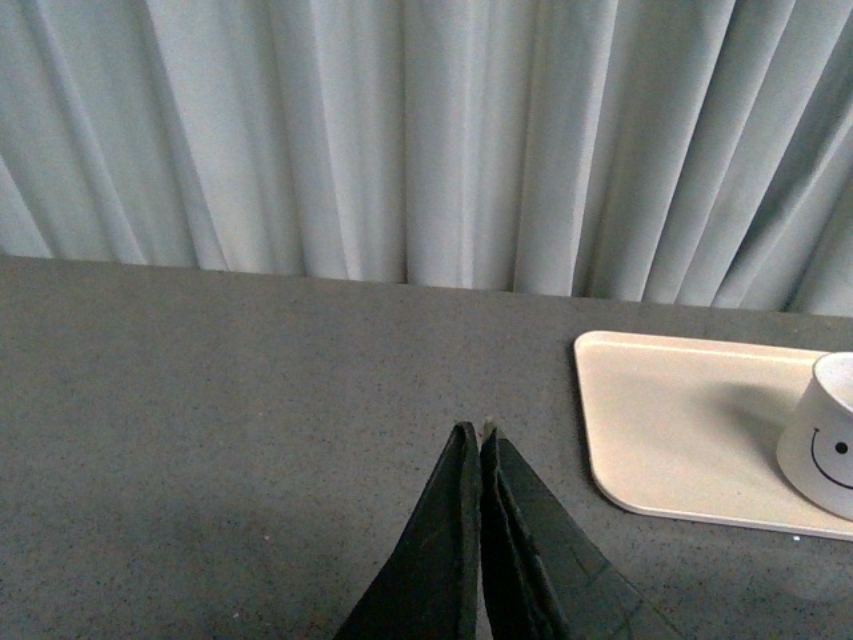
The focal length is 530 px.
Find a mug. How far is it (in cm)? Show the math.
Location: (816, 446)
Edge pixels: (815, 363), (815, 502)
Size in the image = 502 - 363 = 139 px
True size ≈ 9.6 cm
Depth = focal length × true size / size in the image = 530 × 9.6 / 139 = 36.6 cm
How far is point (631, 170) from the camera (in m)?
0.543
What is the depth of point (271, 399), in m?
0.462
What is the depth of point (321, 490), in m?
0.375
